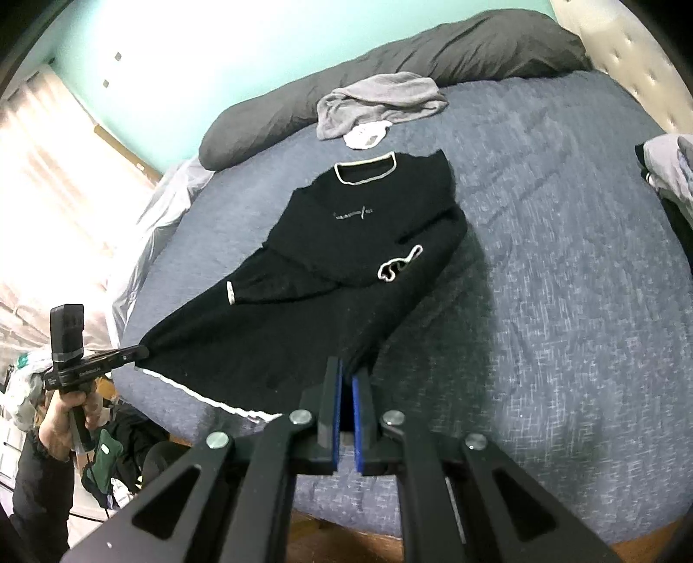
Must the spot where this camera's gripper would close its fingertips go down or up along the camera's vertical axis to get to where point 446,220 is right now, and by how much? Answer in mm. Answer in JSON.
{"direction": "up", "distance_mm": 160}

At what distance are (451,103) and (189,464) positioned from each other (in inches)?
36.46

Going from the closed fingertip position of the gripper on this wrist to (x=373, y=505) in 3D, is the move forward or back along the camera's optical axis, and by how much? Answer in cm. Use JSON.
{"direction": "forward", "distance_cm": 11.4}

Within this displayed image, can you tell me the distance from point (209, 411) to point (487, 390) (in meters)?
0.470

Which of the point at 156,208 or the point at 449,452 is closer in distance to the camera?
the point at 449,452

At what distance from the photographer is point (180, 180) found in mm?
1213

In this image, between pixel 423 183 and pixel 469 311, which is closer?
pixel 469 311

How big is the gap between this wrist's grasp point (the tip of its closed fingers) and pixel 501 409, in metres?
0.223

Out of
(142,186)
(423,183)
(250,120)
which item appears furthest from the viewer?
(142,186)

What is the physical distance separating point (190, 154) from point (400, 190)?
5.712ft

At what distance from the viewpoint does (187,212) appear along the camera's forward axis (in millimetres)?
1120

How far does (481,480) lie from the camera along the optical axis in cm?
4.8

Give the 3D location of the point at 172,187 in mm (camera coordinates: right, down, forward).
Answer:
(-1044, -663, 1255)

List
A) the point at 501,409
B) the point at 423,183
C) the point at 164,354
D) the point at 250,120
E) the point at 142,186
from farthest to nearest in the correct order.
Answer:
the point at 142,186, the point at 250,120, the point at 423,183, the point at 164,354, the point at 501,409

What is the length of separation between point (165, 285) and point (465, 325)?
3.111ft

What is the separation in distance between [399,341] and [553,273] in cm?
24.4

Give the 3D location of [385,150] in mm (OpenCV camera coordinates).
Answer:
(104, -383, 612)

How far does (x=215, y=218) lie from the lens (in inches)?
34.86

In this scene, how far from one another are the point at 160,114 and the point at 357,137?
1532 millimetres

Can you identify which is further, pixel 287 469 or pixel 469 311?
pixel 469 311

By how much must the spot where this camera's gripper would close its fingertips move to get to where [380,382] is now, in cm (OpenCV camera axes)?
(4.5, 7.4, 20.4)

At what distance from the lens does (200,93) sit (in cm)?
101.4

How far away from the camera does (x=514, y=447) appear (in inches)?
8.19

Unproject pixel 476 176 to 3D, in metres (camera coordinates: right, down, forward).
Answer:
(0.251, -0.231, 0.427)

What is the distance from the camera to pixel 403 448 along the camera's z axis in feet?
0.213

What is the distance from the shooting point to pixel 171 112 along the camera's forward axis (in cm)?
111.6

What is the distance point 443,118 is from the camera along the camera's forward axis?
0.582 m
